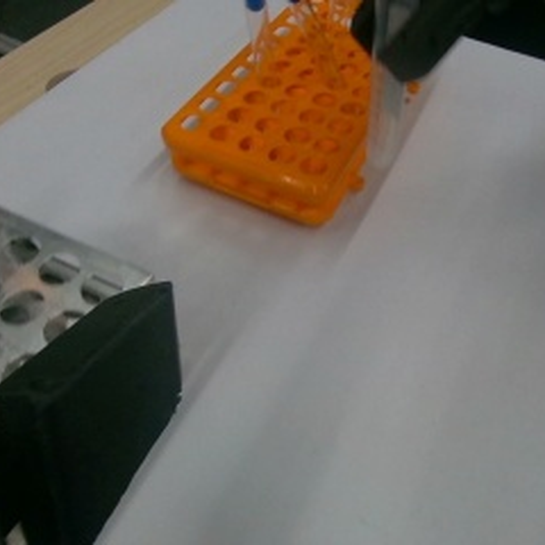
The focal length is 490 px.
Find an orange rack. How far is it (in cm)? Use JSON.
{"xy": [280, 126], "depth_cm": 34.0}
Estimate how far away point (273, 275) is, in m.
0.33
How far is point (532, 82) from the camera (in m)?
0.48
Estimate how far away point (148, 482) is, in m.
0.25
